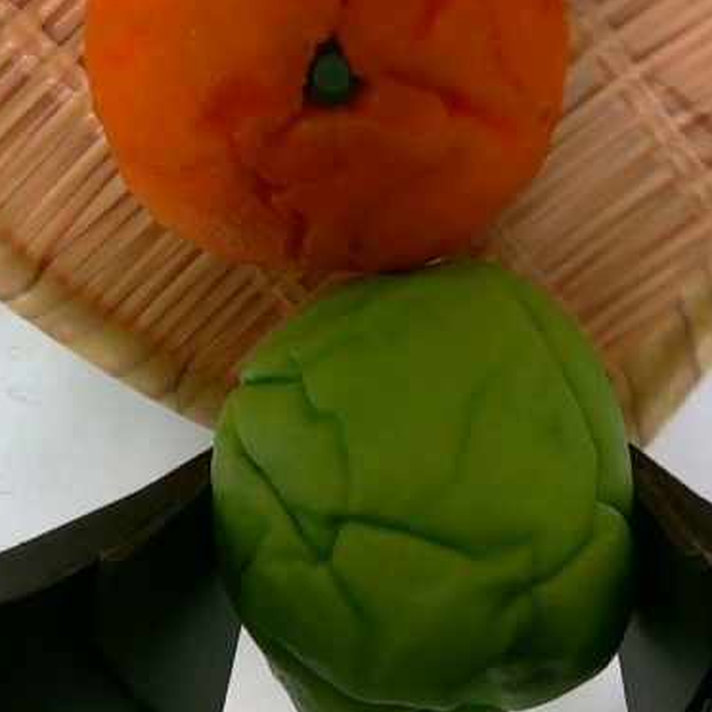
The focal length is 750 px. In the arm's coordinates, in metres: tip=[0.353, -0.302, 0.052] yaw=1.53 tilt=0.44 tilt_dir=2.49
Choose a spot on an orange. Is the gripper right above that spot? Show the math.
Orange: pixel (328, 75)
Where the gripper would land: (429, 453)
Offset right in the image ≈ -0.016 m
Offset up in the image ≈ 0.075 m
Image right, in the arm's axes = (cos(yaw), sin(yaw)) = (cos(1.53), sin(1.53)) = (0.041, 0.999)
Image up, in the arm's axes = (-sin(yaw), cos(yaw)) = (-0.999, 0.041)
Move = offset right * image right + offset up * image up = -0.016 * (0.041, 0.999) + 0.075 * (-0.999, 0.041) = (-0.076, -0.013) m
New position = tip + move = (0.353, -0.302) + (-0.076, -0.013) = (0.277, -0.315) m
Distance to move = sqrt((-0.076)^2 + (-0.013)^2) = 0.077 m
Lined up (within 0.02 m)? 0.077 >= 0.02, so no
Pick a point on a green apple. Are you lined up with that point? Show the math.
Green apple: pixel (423, 496)
Where the gripper would land: (429, 453)
Offset right in the image ≈ -0.010 m
Offset up in the image ≈ 0.028 m (measured in the arm's xy plane; from this camera angle, the point appears below the landing spot)
Image right, in the arm's axes = (cos(yaw), sin(yaw)) = (cos(1.53), sin(1.53)) = (0.041, 0.999)
Image up, in the arm's axes = (-sin(yaw), cos(yaw)) = (-0.999, 0.041)
Move = offset right * image right + offset up * image up = -0.010 * (0.041, 0.999) + 0.028 * (-0.999, 0.041) = (-0.028, -0.009) m
New position = tip + move = (0.353, -0.302) + (-0.028, -0.009) = (0.325, -0.311) m
Distance to move = sqrt((-0.028)^2 + (-0.009)^2) = 0.029 m
Lined up (within 0.02 m)? 0.029 >= 0.02, so no
